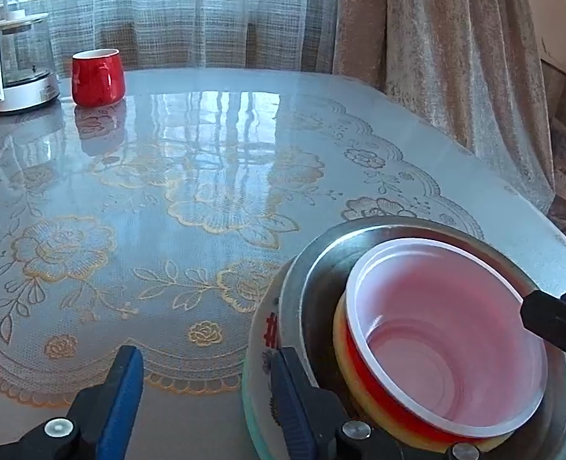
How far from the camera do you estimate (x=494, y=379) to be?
17.1cm

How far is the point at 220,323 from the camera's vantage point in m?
0.240

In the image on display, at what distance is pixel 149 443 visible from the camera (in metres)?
0.164

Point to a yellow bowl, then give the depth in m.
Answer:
(350,350), 0.150 m

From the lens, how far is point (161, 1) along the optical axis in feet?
2.926

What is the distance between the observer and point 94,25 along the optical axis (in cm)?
85.2

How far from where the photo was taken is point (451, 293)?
0.206 metres

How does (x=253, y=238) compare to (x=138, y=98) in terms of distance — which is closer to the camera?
(x=253, y=238)

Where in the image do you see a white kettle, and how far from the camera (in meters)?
(15, 66), 0.473 meters

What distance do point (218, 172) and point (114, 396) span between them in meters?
0.344

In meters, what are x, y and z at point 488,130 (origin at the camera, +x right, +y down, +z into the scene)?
(0.701, -0.333, 1.107)

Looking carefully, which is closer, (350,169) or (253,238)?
(253,238)

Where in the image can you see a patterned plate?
[261, 368]

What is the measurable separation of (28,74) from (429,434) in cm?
71.0

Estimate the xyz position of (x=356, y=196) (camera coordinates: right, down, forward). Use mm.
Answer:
(81, -37, 410)

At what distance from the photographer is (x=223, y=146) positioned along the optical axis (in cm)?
46.1

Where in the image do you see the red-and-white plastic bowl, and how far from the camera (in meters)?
(443, 337), 0.210 meters

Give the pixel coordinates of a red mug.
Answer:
(98, 77)

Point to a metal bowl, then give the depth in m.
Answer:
(316,270), 0.187 m

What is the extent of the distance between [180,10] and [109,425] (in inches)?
43.28

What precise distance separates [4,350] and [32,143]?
1.126 ft

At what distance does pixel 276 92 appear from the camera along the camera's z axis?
695mm

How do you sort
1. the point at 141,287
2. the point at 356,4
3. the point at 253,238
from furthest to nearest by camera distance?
the point at 356,4 > the point at 253,238 > the point at 141,287
